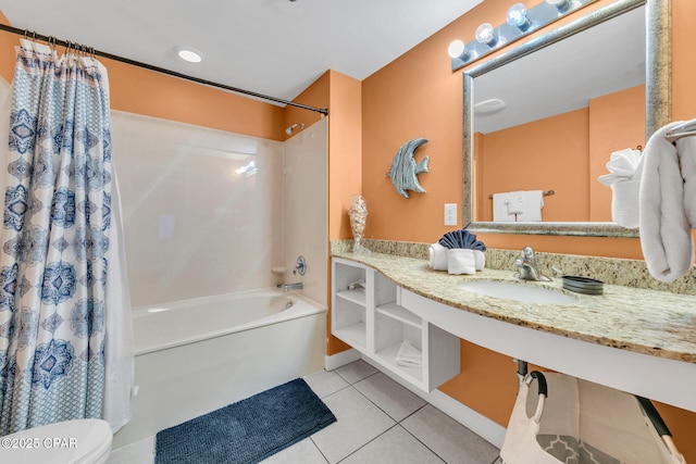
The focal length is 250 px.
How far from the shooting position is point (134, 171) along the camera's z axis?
202 cm

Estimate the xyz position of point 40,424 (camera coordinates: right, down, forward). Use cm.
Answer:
(-124, 78, 102)

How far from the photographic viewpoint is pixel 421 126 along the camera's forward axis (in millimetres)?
1695

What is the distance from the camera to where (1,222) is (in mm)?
1066

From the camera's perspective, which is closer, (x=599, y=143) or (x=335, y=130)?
(x=599, y=143)

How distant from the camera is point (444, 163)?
5.13ft

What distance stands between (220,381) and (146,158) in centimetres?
182

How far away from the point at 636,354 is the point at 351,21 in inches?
75.1

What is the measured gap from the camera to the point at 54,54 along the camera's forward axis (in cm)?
116

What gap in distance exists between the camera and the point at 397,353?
1569 millimetres

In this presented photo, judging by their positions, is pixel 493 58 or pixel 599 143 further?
pixel 493 58

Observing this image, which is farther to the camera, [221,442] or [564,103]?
[221,442]

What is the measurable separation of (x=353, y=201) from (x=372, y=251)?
0.43 metres

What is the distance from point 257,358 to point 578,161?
203 cm

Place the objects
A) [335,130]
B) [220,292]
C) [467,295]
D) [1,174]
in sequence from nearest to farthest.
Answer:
[467,295] → [1,174] → [335,130] → [220,292]

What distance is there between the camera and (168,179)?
7.01 ft

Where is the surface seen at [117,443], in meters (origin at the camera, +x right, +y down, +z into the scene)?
(-1.17, 1.08, 1.28)

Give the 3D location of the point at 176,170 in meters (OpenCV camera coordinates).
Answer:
(-1.47, -0.53, 2.17)

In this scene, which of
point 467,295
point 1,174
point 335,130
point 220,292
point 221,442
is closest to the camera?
point 467,295

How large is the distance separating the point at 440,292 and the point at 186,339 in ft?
4.71

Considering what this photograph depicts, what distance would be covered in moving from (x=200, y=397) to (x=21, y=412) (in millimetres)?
710

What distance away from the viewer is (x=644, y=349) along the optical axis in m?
0.49

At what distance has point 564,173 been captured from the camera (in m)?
1.10
